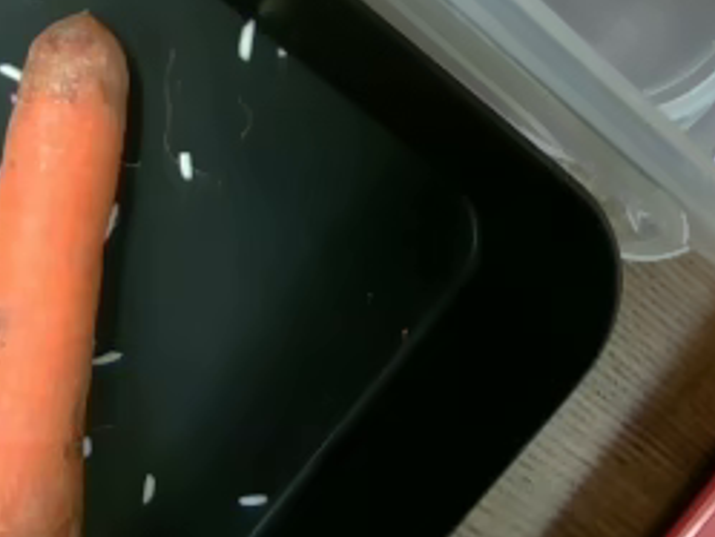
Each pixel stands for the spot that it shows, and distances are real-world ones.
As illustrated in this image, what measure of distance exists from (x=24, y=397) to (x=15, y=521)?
0.023 metres

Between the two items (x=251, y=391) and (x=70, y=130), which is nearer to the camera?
(x=70, y=130)

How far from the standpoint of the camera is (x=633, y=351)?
22.4cm

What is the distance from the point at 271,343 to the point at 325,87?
5.4 cm

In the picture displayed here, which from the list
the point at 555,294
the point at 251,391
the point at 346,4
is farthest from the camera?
the point at 251,391

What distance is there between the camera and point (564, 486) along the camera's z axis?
0.761 ft

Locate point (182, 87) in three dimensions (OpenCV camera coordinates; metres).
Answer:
(-0.034, -0.034, 0.176)

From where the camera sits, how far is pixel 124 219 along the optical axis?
7.09 inches

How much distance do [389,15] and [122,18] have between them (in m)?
0.054

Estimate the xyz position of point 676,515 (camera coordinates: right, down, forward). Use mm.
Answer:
(81, 63, 244)

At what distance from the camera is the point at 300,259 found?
0.192 m

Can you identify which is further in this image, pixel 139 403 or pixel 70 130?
pixel 139 403

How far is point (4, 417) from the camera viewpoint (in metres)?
0.160

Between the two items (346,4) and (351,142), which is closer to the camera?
(346,4)

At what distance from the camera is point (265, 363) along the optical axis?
19.8cm

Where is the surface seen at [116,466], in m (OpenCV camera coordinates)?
(-0.052, 0.043, 0.196)

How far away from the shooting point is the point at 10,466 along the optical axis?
161 mm

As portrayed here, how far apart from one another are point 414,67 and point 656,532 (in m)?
0.151

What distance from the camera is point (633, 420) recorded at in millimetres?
231

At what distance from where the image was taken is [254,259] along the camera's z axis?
19.0 centimetres

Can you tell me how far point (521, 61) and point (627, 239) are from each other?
52mm

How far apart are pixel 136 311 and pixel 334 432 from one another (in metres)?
0.052

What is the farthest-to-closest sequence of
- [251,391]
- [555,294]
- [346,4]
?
[251,391] → [555,294] → [346,4]
